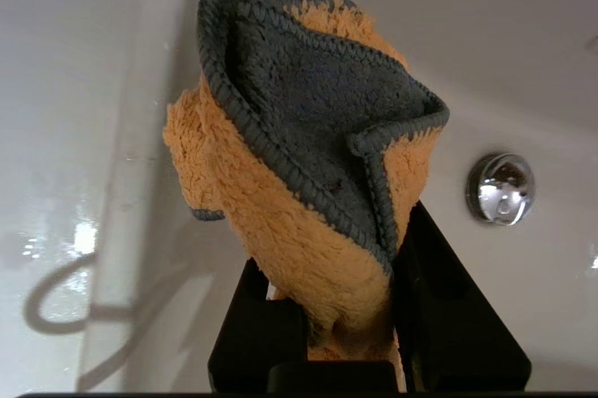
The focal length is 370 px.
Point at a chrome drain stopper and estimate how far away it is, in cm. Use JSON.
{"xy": [501, 188], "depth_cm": 32.2}
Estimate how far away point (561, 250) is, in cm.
35.4
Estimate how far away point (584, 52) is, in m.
0.29
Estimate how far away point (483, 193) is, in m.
0.32
